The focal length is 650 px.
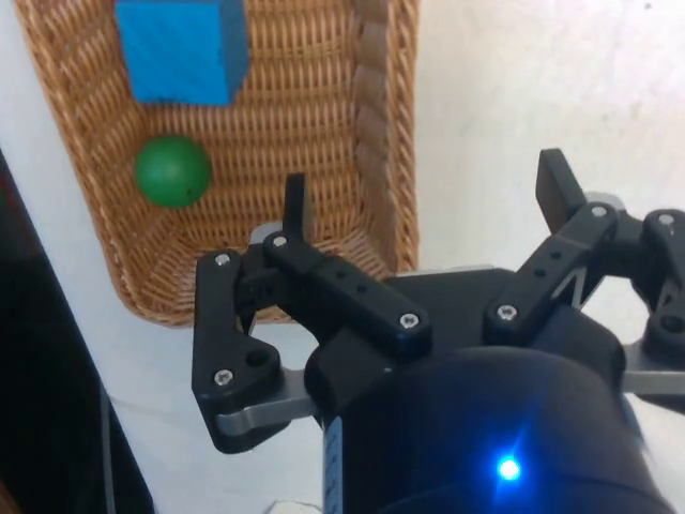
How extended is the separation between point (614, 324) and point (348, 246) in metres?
0.220

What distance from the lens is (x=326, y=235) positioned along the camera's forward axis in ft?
1.448

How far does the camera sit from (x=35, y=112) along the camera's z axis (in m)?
0.416

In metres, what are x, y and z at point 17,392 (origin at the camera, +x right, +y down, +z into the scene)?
(-0.504, 0.191, 1.014)

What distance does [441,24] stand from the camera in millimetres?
366

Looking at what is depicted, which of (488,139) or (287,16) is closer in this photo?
(287,16)

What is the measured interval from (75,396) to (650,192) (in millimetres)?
885

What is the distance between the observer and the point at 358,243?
43.7cm

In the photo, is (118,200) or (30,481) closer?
(118,200)

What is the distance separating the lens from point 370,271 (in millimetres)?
427

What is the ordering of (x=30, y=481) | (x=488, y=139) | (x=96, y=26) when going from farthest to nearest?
1. (x=30, y=481)
2. (x=488, y=139)
3. (x=96, y=26)

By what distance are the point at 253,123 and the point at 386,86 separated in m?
0.101

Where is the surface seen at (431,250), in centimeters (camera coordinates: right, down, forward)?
(6.3, -1.3, 46.5)

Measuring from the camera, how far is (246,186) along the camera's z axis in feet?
1.380

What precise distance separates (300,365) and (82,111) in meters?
0.279

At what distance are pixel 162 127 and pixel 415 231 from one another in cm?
16.7

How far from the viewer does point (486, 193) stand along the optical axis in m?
0.433

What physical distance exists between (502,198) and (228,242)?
0.619 ft

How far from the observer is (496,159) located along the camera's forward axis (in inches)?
16.41

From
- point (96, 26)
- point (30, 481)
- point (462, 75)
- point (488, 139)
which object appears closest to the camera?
point (96, 26)

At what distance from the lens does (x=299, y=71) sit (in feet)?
1.222

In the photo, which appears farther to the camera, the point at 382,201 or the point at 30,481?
the point at 30,481

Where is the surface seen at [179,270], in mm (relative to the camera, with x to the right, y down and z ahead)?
(-113, 1, 447)
